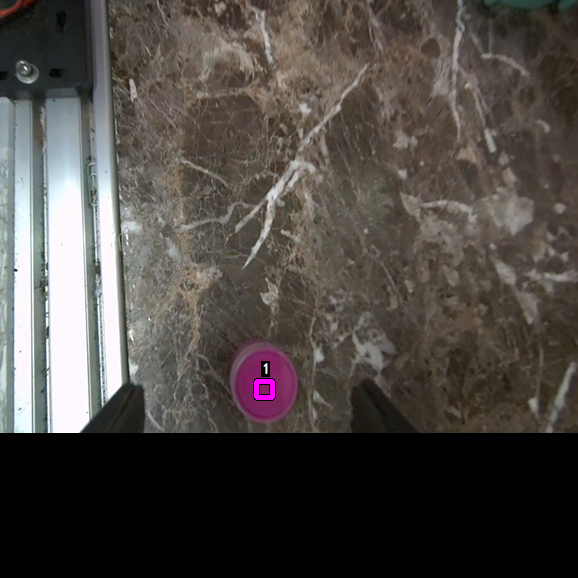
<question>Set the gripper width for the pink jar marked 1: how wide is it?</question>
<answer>around 3.5 centimeters</answer>
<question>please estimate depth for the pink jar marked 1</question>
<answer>around 15.3 centimeters</answer>
